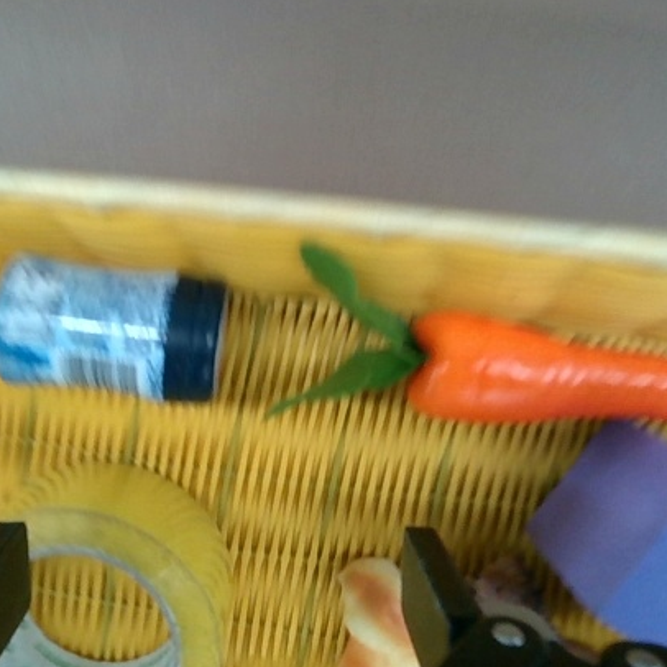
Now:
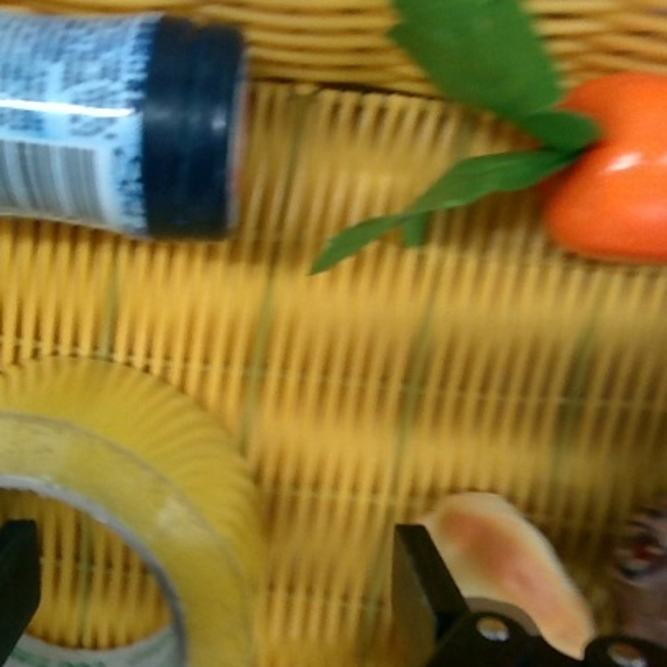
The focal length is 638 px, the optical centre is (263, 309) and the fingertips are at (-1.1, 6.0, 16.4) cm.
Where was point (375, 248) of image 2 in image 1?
[306, 404]
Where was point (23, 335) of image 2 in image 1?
[74, 445]
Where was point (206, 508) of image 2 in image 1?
[193, 565]
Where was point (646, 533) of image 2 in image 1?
[472, 586]
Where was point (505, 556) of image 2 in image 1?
[384, 601]
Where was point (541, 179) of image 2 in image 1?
[403, 372]
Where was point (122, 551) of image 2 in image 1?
[134, 592]
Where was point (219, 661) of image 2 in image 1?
[199, 666]
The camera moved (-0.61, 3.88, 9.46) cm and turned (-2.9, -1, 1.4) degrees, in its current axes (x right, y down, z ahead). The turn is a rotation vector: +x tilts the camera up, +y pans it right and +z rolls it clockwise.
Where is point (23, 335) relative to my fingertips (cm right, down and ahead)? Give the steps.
Match in image 1: (74, 445)
Lens distortion: small
Corrected for the turn = (74, 445) rotated by (2.9, 1, -1.4) degrees = (91, 415)
Shift in y = 415 − 335 = 80 px
Pixels from centre = 415 − 309 = 106 px
Depth = (focal length × move down − pixels from centre × move ahead) ÷ shift = (638 × 3.88 − 106 × 9.46) ÷ 80 = (2475.44 − 1002.76) ÷ 80 = 1472.68 ÷ 80 = 18.4 cm
Right of the camera = (x − centre x) × depth ÷ focal length = (23 − 263) × 18.4 ÷ 638 = -6.9 cm
Down from the camera = (y − centre y) × depth ÷ focal length = (335 − 309) × 18.4 ÷ 638 = 0.7 cm
From the fingertips = (right, down, depth) − fingertips = (-6.9, 0.7, 18.4) − (-1.1, 6.0, 16.4) = (-5.8, -5.3, 2.0) cm
If I closed now, would that point be between the fingertips? no
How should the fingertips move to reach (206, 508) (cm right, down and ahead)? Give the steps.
Match in image 1: (193, 565)
Lens distortion: small, but the point shifts too little to triangulate reliably
Depth ≈ 14.8 cm
Right of the camera = (x − centre x) × depth ÷ focal length = (206 − 263) × 14.8 ÷ 638 = -1.3 cm
Down from the camera = (y − centre y) × depth ÷ focal length = (508 − 309) × 14.8 ÷ 638 = 4.6 cm
From the fingertips = (right, down, depth) − fingertips = (-1.3, 4.6, 14.8) − (-1.1, 6.0, 16.4) = (-0.2, -1.4, -1.6) cm
If I closed now, would that point be between the fingertips? maybe
